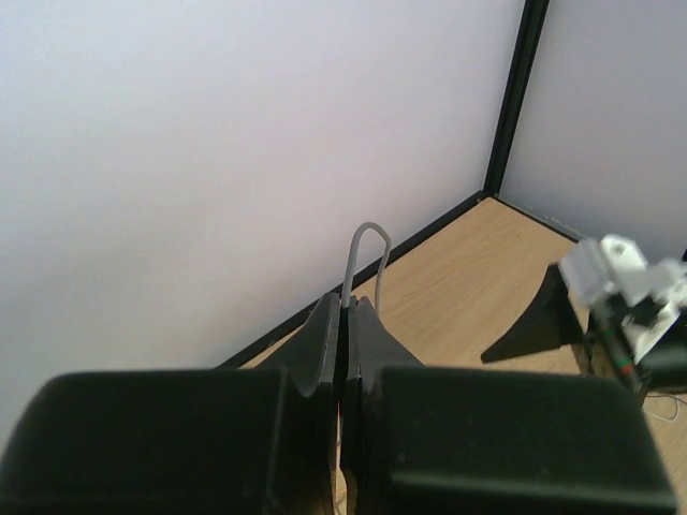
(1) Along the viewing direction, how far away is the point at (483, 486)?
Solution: 29 mm
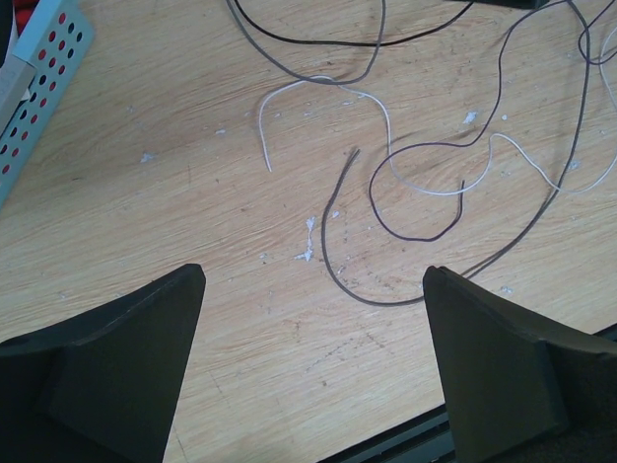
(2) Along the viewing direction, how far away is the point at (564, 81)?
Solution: 374 mm
